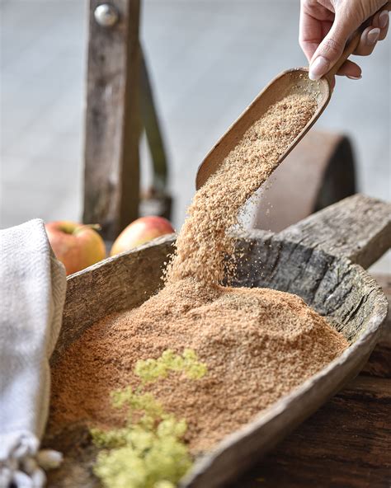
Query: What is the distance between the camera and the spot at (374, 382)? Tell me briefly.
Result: Close to 99cm.
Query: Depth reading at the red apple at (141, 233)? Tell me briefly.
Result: Estimated at 117cm.
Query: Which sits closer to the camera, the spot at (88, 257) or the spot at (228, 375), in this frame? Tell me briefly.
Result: The spot at (228, 375) is closer to the camera.
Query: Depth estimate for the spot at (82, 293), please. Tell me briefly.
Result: Depth: 98cm.
